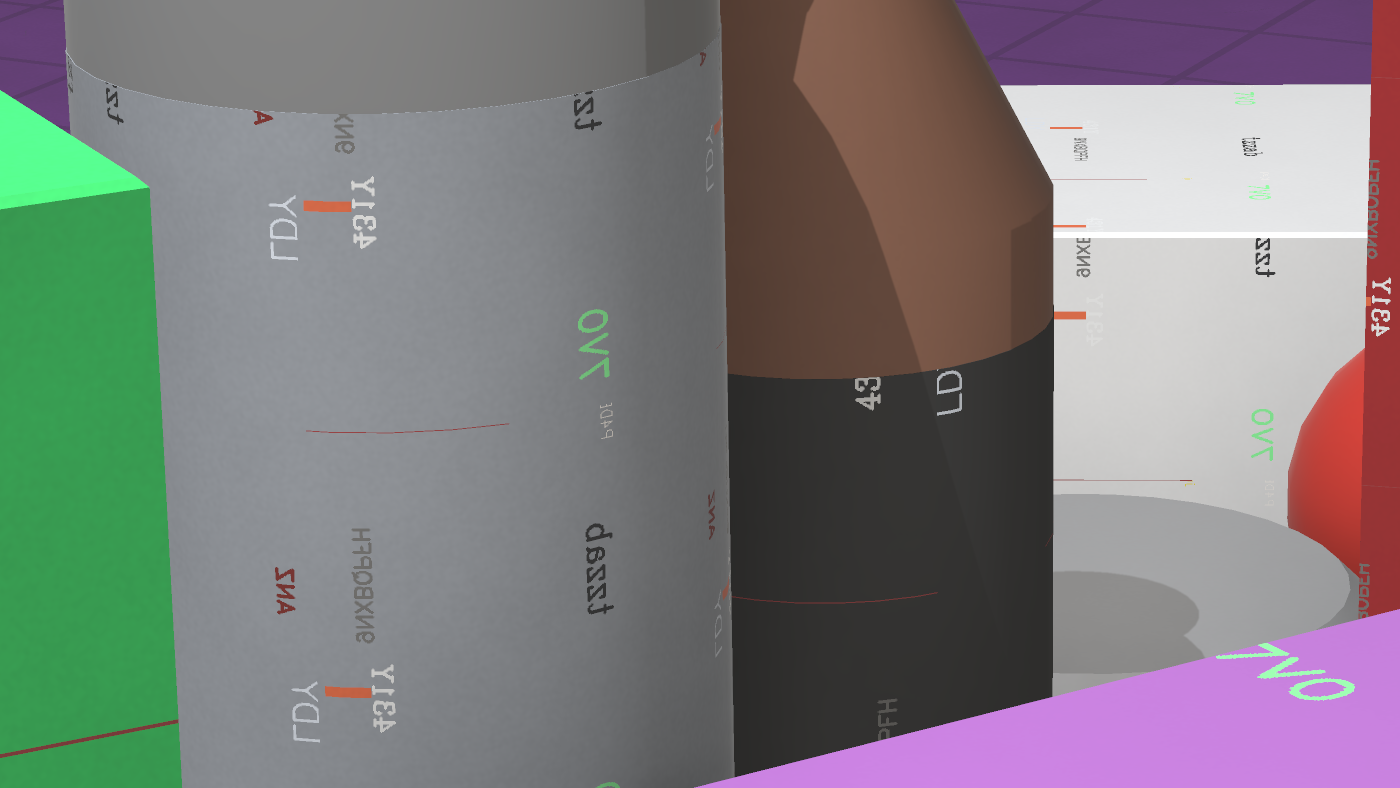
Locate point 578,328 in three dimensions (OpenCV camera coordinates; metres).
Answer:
(-0.014, -0.007, 0.560)

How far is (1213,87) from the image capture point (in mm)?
911

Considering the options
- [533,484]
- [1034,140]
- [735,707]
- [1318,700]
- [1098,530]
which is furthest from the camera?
[1034,140]

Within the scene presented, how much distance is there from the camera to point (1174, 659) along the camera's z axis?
70.3cm

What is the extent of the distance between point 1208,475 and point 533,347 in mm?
295

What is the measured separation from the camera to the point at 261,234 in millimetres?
552

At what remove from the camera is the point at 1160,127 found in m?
0.885

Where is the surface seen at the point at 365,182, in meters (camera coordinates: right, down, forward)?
(-0.037, -0.023, 0.548)

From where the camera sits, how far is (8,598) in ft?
1.343

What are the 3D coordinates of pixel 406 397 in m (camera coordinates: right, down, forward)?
(-0.033, 0.000, 0.556)

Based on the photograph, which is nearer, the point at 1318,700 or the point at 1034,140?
the point at 1318,700

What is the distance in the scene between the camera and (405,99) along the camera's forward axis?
0.546 meters

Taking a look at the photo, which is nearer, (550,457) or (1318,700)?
(550,457)

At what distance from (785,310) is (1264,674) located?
74 millimetres

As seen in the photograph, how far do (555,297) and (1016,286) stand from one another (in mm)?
95

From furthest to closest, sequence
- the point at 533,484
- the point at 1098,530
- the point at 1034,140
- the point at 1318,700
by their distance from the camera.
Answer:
the point at 1034,140, the point at 1098,530, the point at 1318,700, the point at 533,484

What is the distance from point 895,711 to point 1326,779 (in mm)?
78

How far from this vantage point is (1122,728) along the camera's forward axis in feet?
1.947

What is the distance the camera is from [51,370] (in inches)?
15.97

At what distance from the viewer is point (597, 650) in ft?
1.880

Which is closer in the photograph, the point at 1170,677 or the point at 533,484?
the point at 533,484

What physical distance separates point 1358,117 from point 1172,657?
0.210 meters

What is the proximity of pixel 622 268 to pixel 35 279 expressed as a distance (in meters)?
0.166
